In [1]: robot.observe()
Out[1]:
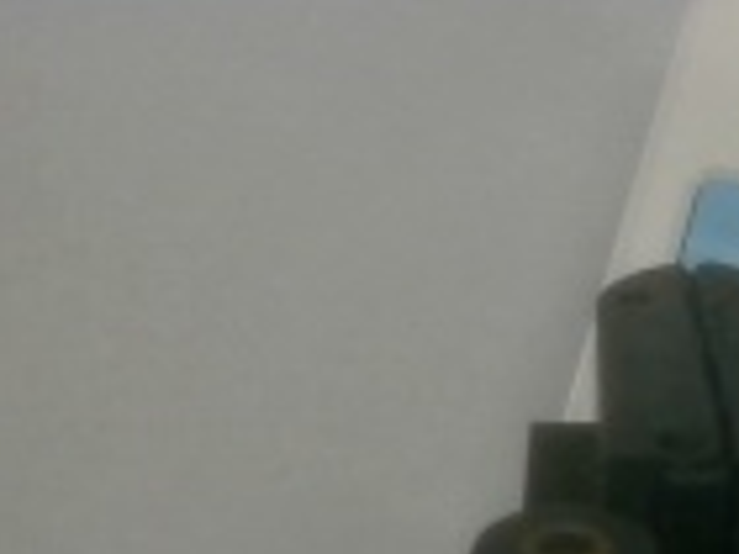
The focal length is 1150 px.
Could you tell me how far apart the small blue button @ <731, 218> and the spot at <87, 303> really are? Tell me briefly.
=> I get 11.9 cm.
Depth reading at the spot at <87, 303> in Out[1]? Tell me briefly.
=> Maybe 22.2 cm.
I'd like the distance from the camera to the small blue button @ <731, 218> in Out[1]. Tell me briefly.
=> That's 16.7 cm.
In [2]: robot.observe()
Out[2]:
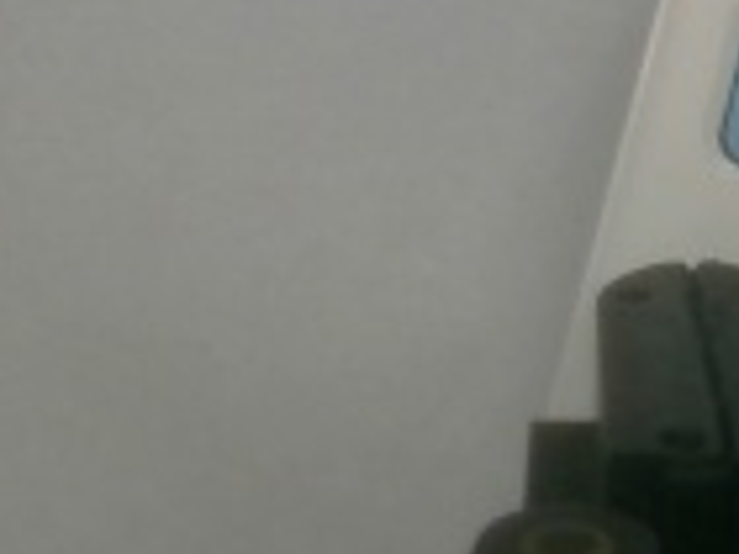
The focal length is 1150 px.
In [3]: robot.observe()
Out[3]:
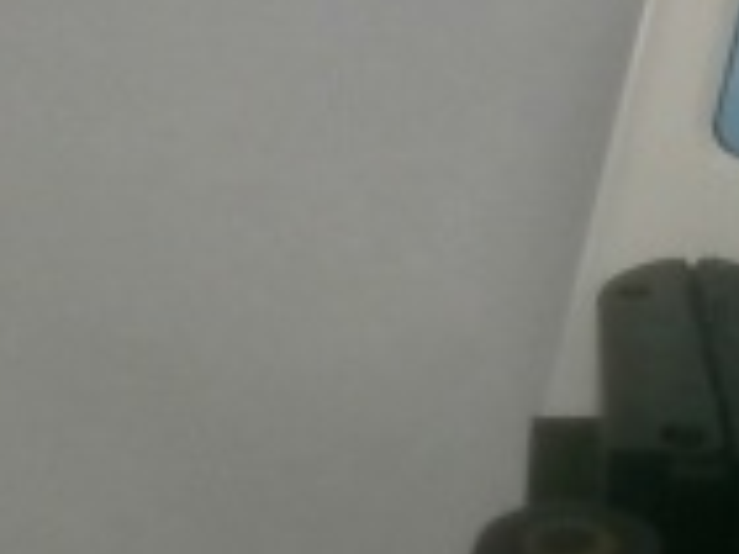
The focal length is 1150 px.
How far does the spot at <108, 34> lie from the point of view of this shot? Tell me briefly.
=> Approximately 16.6 cm.
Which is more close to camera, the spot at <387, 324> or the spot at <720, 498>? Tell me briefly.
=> The spot at <720, 498> is closest.
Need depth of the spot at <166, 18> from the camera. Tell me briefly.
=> Depth: 16.4 cm.
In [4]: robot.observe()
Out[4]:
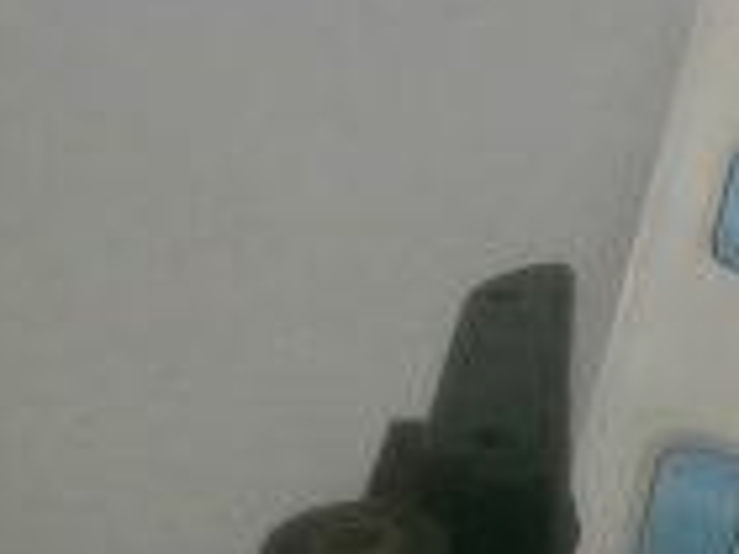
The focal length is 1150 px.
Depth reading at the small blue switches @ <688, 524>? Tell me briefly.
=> Depth: 13.4 cm.
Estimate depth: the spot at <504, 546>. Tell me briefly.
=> 7.2 cm or so.
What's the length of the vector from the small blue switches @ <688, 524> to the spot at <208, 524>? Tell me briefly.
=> Estimated: 8.0 cm.
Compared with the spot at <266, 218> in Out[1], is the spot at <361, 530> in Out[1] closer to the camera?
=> Yes.
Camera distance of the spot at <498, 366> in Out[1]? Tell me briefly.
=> Looks like 19.8 cm.
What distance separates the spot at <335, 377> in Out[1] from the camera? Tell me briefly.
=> 20.4 cm, roughly.
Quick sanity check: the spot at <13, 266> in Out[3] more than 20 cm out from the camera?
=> No.
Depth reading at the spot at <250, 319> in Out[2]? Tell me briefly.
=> Close to 15.8 cm.
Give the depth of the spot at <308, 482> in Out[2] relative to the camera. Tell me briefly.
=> Maybe 15.2 cm.
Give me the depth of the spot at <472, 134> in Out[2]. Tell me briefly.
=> I'd say 15.3 cm.
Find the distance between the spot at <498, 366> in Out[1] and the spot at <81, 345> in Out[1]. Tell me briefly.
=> It comes to 7.6 cm.
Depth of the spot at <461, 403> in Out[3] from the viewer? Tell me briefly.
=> Somewhere near 14.6 cm.
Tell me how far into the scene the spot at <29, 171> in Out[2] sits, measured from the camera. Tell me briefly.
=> It's about 17.0 cm away.
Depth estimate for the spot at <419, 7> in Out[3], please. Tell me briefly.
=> Somewhere near 15.4 cm.
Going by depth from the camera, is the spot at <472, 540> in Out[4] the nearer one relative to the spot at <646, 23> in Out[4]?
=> Yes.
